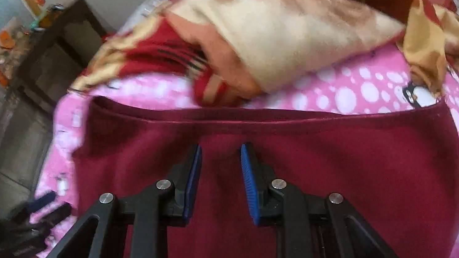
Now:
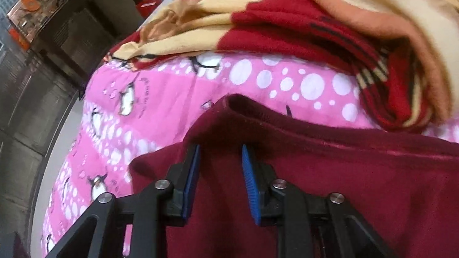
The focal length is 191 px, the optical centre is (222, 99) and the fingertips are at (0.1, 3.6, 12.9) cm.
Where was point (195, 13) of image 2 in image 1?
[113, 52]
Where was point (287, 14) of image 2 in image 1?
[149, 45]
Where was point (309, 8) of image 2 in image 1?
[165, 36]
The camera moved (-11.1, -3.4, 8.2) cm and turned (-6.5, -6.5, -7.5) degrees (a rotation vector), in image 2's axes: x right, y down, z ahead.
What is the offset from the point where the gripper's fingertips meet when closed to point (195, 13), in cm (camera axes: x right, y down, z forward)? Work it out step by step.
Same point in image 1: (113, 52)
Lens distortion: too large to triangulate
Depth ≈ 21.5 cm
Right of the camera ≈ -3.2 cm
Down from the camera ≈ -10.6 cm
From the fingertips = (right, down, depth) - fingertips = (-3.2, -10.6, 21.5) - (0.1, 3.6, 12.9) = (-3.3, -14.2, 8.6) cm
Between the fingers? no
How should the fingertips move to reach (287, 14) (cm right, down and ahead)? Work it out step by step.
Same point in image 1: (149, 45)
Lens distortion: too large to triangulate
Depth ≈ 13.8 cm
Right of the camera ≈ 5.3 cm
Down from the camera ≈ -7.0 cm
From the fingertips = (right, down, depth) - fingertips = (5.3, -7.0, 13.8) - (0.1, 3.6, 12.9) = (5.2, -10.6, 0.9) cm
Between the fingers? no
